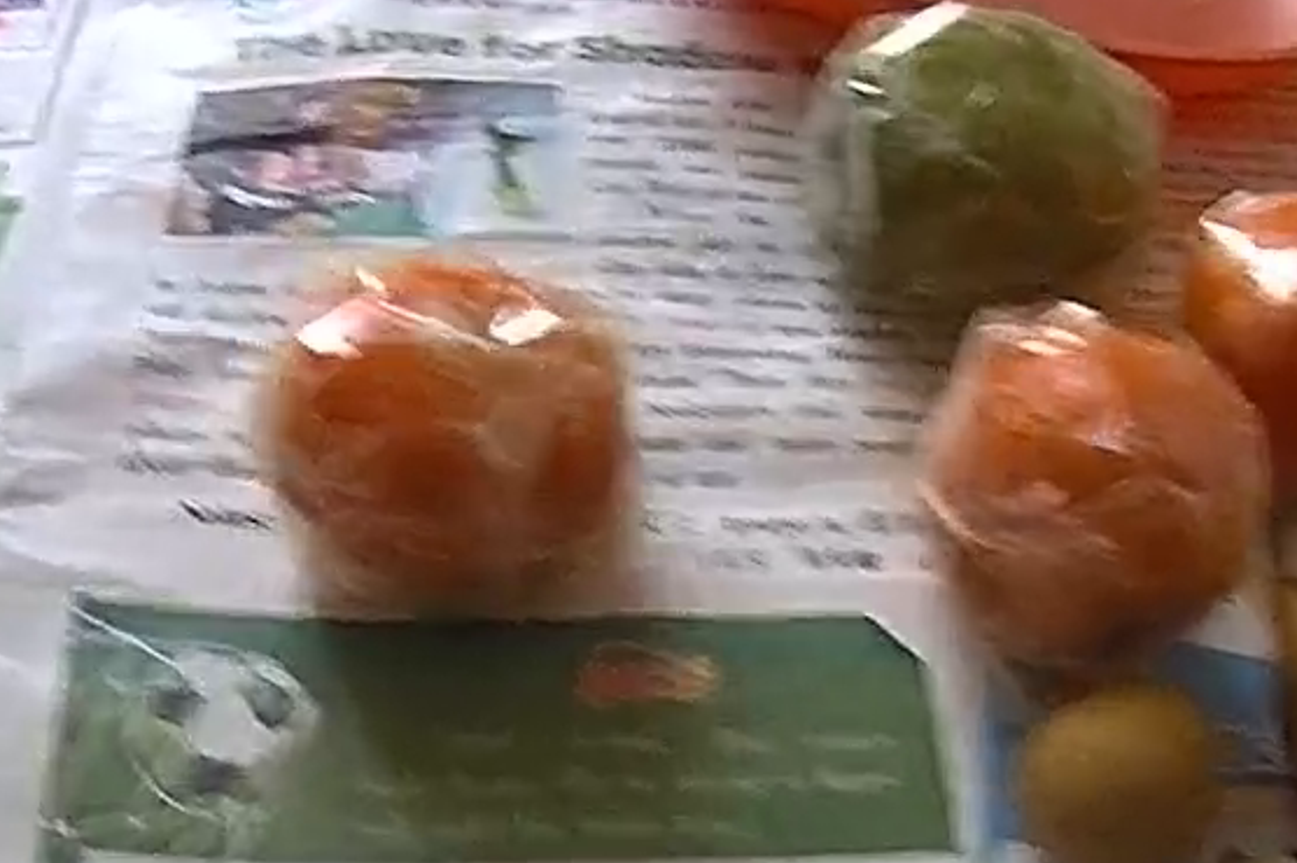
Would the gripper, opening to 0.84 inches, be too small for the plastic-wrapped orange at <442, 411>?
Answer:
Yes
Tell me: right or left, which way does the plastic-wrapped orange at <442, 411> have to move to be centred across the width of the photo?
Answer:
Right
